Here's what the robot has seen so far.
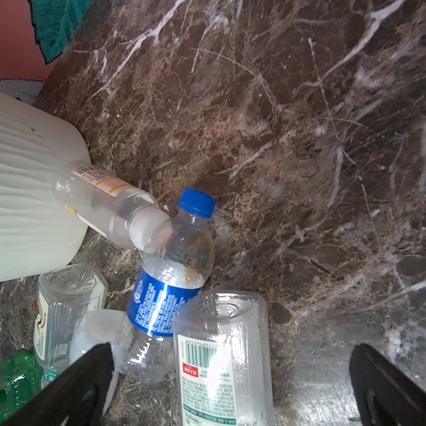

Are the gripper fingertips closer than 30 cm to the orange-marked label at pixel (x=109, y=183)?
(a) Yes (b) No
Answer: (a) Yes
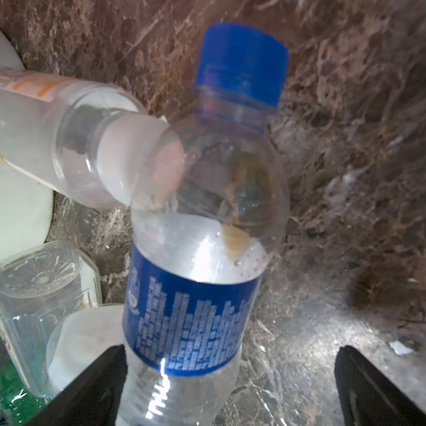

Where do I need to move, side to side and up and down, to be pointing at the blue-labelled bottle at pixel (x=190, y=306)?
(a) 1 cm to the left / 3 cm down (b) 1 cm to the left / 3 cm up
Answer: (b) 1 cm to the left / 3 cm up
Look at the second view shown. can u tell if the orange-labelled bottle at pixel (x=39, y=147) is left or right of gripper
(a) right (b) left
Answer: (b) left
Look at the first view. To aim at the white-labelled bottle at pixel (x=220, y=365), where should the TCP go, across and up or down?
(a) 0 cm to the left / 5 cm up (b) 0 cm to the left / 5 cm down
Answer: (b) 0 cm to the left / 5 cm down
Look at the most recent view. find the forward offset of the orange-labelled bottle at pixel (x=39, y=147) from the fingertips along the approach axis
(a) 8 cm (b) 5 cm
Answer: (b) 5 cm
